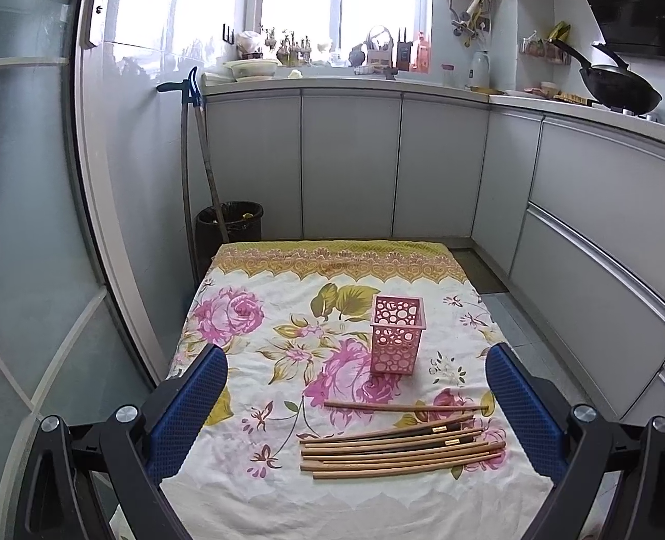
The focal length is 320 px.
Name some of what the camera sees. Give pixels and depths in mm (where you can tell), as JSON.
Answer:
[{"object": "chopsticks", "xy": [400, 444], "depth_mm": 356}, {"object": "table", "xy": [359, 530], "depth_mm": 258}, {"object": "holder", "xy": [396, 342], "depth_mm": 438}, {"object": "bin", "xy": [230, 226]}]

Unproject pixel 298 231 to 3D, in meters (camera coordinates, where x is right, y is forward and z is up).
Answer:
(-0.153, 1.404, 0.171)

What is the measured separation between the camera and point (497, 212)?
1.181m

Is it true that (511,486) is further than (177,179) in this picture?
No

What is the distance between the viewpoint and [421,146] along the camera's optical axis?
4.022ft

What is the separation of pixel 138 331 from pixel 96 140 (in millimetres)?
346

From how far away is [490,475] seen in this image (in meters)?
0.299

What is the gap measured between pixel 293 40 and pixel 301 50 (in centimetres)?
8.1

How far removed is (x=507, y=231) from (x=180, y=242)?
47.82 inches

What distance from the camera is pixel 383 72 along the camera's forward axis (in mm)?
1409

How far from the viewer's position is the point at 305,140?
3.935 feet

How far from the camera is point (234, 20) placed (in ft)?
4.223

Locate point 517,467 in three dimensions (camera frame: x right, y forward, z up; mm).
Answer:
(229, 299, -257)

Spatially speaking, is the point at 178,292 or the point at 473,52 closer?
the point at 178,292

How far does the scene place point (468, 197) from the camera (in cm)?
135.1

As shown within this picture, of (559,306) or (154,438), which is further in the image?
(559,306)

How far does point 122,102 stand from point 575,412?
34.15 inches

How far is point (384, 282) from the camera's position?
695 mm
